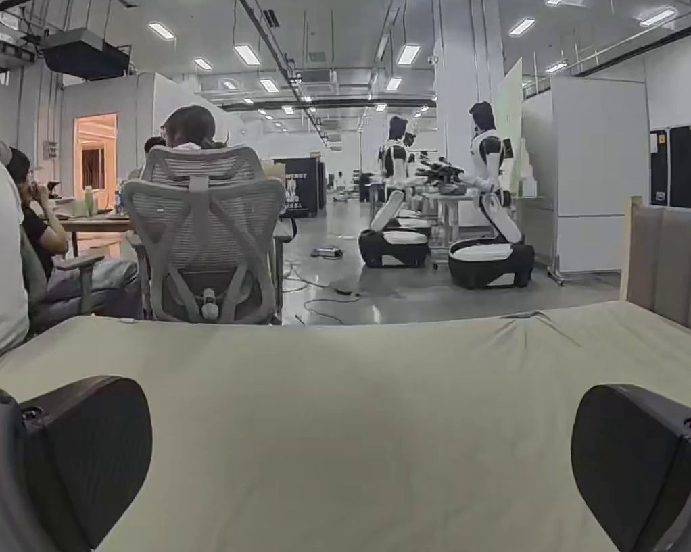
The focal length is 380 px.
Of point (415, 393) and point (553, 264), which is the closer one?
point (415, 393)

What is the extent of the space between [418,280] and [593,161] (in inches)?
73.12

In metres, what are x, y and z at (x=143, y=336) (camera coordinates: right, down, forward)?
(-0.610, 0.205, 1.073)

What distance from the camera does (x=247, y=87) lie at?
7.449m

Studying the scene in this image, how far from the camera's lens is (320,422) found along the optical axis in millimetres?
711

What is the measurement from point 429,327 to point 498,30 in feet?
19.523

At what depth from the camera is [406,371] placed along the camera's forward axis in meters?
0.893

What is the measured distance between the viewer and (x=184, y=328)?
1156 millimetres

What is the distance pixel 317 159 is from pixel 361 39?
303.9 centimetres

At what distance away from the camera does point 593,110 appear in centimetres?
258.6

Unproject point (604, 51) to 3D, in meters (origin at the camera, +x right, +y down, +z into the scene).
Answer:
(5.682, -4.623, 6.059)

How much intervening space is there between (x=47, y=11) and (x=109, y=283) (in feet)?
23.055

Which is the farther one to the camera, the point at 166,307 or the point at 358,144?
the point at 358,144

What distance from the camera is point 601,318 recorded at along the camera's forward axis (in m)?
1.045

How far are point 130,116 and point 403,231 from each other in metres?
5.514

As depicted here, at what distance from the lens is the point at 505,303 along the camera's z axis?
2.670 metres

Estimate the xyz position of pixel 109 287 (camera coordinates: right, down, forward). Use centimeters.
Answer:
(-111.9, 9.8, 163.5)

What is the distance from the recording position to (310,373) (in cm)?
89.9

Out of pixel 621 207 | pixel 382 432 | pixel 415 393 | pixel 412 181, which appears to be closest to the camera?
pixel 382 432

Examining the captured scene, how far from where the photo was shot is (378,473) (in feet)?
1.857

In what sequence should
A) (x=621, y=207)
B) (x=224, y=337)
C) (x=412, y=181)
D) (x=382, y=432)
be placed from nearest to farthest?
(x=382, y=432)
(x=224, y=337)
(x=621, y=207)
(x=412, y=181)

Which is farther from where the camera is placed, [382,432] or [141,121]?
[141,121]

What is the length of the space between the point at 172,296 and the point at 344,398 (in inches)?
29.80
